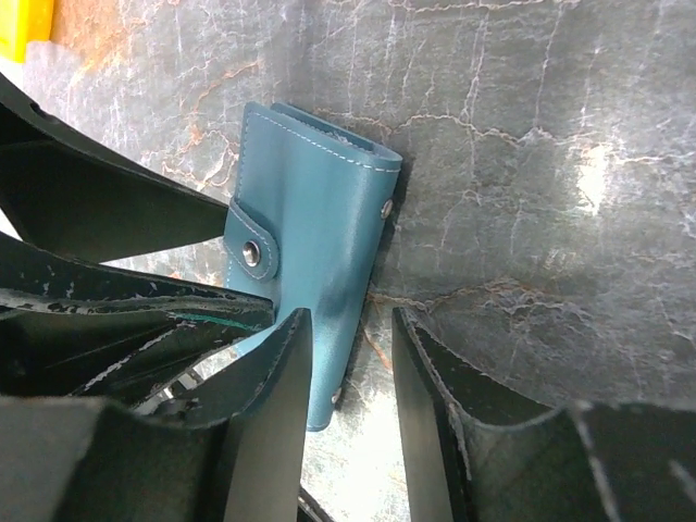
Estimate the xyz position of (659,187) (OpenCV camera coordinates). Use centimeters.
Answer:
(6.5, -1.5, 9.6)

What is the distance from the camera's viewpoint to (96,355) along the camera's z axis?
0.141 metres

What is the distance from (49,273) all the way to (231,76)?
0.137 m

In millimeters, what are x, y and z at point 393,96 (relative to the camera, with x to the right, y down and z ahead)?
(14, -52, 147)

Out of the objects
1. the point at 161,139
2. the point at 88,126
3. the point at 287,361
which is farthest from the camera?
the point at 88,126

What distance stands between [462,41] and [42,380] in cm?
15.2

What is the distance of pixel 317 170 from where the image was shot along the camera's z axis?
148 mm

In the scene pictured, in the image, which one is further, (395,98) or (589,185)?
(395,98)

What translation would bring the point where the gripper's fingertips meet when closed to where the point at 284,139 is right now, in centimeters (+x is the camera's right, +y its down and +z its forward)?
(-2.3, -5.9, 1.1)

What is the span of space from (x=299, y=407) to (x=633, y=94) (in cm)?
9.8

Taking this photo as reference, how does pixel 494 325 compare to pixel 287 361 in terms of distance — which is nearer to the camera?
pixel 287 361

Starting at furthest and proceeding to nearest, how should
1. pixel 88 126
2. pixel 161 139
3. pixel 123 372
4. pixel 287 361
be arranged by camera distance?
pixel 88 126 → pixel 161 139 → pixel 123 372 → pixel 287 361

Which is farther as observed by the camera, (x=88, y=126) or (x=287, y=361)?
(x=88, y=126)

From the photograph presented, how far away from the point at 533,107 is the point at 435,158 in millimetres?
31

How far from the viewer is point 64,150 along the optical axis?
0.155 m

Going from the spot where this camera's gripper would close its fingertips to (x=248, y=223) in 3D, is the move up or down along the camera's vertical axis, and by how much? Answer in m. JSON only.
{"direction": "up", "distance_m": 0.032}

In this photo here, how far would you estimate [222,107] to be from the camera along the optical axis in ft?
0.739

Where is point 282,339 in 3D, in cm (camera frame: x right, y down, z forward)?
(-1.5, 1.9, 11.1)

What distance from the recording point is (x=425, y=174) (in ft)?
0.462

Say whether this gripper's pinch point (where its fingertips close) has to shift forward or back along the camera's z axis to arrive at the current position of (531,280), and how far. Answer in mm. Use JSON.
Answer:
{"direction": "back", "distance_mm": 30}

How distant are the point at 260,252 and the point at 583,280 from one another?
11.0 cm

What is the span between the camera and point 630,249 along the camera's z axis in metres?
0.102

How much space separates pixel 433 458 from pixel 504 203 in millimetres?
77

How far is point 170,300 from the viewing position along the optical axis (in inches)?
5.50

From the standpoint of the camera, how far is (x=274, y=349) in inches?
4.10

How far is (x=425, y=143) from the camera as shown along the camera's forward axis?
5.50 inches

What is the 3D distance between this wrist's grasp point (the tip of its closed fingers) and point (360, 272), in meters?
0.014
